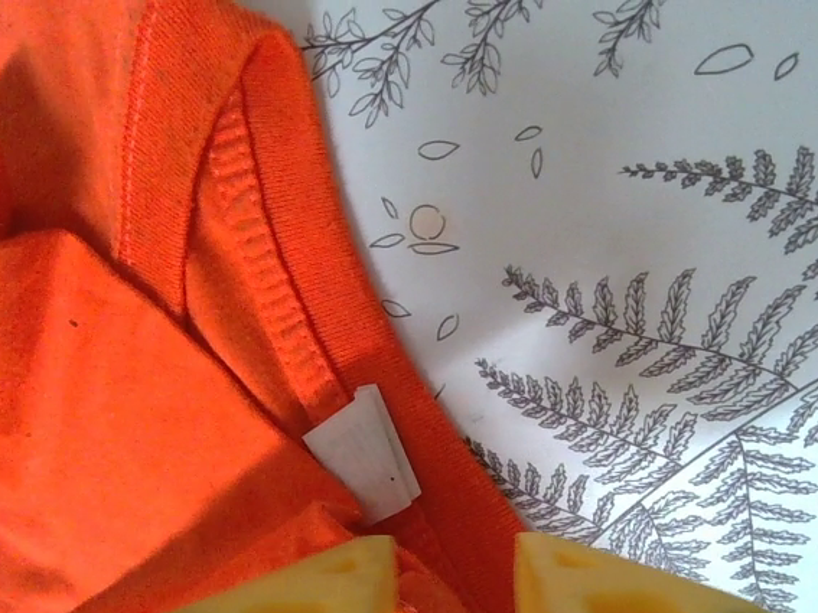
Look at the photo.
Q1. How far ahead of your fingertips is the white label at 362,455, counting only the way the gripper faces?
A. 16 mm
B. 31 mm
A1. B

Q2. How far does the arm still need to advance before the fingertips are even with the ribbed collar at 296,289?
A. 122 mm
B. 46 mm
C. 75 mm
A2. B

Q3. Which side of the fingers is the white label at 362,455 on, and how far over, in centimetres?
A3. Left: 2.0 cm

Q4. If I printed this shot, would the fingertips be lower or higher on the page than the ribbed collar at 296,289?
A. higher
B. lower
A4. B

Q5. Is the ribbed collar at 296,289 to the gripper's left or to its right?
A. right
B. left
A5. B

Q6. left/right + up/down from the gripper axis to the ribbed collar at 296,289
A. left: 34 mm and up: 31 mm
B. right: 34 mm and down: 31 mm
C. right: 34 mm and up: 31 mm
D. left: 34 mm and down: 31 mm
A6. A

